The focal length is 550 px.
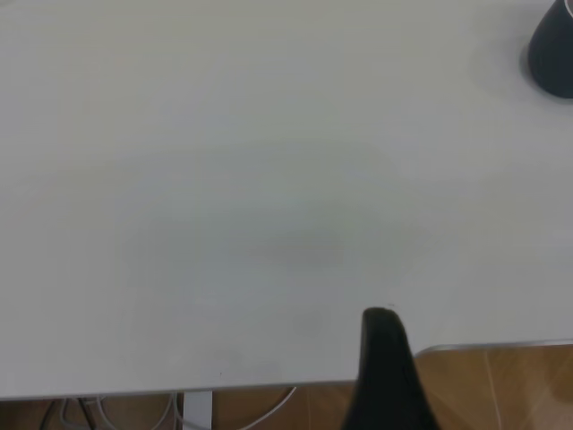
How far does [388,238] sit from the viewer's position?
0.495 meters

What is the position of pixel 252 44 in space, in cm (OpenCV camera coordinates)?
(-4.3, -19.0, 58.8)

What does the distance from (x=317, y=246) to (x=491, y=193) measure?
172 mm

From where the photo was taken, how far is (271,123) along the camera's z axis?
1.794ft

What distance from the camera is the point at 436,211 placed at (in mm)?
505

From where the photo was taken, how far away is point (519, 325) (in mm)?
462

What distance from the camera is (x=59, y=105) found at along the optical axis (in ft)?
1.826

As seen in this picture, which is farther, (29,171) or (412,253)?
(29,171)

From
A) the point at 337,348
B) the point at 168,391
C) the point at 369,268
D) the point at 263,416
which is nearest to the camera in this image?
the point at 337,348

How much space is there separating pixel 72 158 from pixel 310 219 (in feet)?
0.779

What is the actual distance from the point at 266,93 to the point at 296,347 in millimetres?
260

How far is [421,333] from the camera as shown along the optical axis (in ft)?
1.508

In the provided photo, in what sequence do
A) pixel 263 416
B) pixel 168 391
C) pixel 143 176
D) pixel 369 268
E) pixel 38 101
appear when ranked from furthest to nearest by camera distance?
pixel 263 416
pixel 38 101
pixel 143 176
pixel 369 268
pixel 168 391

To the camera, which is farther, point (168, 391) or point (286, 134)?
point (286, 134)

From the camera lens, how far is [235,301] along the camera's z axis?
47.2 cm

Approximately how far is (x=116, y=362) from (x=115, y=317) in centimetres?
3.8

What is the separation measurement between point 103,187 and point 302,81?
225 mm

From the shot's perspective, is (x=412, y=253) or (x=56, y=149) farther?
(x=56, y=149)

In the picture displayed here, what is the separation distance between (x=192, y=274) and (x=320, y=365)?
0.136 m

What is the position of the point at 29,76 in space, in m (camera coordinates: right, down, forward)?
(-0.271, -0.150, 0.572)

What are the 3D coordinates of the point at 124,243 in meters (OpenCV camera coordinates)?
(-0.151, 0.020, 0.495)

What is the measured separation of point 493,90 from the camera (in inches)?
22.08

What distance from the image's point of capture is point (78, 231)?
500mm
